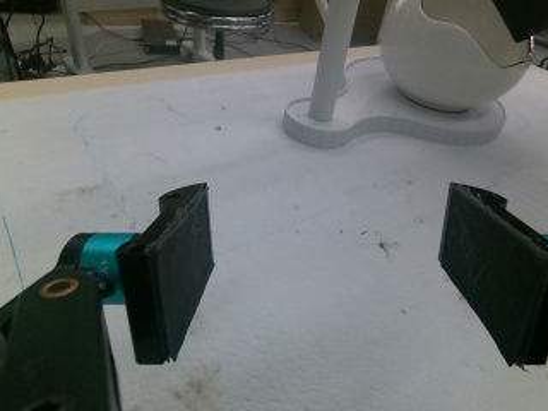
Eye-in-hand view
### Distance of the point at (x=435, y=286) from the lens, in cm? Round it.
20

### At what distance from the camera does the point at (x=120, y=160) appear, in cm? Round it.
25

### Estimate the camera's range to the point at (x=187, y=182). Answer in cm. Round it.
24

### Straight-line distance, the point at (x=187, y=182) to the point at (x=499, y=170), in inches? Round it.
10

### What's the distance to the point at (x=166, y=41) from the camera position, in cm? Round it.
200

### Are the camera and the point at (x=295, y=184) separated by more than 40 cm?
no

